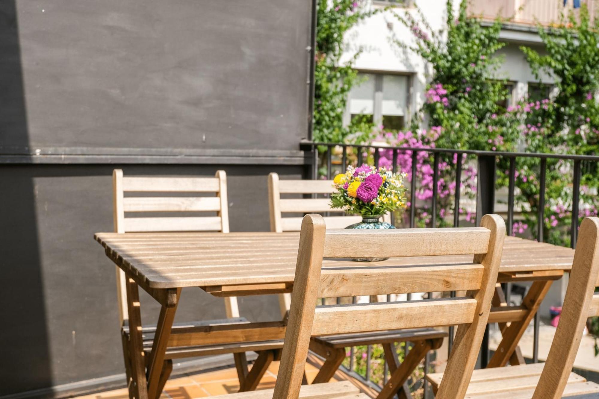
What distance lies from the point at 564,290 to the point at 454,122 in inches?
155

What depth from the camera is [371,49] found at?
11.7 meters

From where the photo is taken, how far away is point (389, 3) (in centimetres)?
1194

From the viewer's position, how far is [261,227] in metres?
4.11

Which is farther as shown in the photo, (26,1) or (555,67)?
(555,67)

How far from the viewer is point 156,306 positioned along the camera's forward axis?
3.79m

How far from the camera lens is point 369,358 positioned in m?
3.65

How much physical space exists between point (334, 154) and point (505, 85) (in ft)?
15.3

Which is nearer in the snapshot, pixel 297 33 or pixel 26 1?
pixel 26 1

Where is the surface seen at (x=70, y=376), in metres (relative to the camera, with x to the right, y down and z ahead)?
(-1.18, 0.91, 3.53)

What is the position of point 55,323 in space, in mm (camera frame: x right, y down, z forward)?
(-1236, 626, 3463)

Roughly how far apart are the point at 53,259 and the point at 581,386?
8.36 feet

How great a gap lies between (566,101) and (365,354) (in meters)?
7.90

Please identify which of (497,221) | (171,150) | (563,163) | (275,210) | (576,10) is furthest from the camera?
(576,10)

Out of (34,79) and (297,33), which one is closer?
(34,79)

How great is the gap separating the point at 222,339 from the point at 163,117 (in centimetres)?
165

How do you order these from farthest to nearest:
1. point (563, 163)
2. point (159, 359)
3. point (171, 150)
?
point (563, 163)
point (171, 150)
point (159, 359)

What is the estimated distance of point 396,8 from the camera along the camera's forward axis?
1196cm

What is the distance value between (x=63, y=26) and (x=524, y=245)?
239 centimetres

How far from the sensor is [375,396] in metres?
3.60

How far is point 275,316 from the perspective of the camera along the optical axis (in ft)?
13.7

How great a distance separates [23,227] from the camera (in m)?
3.33

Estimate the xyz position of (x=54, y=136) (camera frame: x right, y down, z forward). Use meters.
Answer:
(-1.21, -0.31, 3.38)
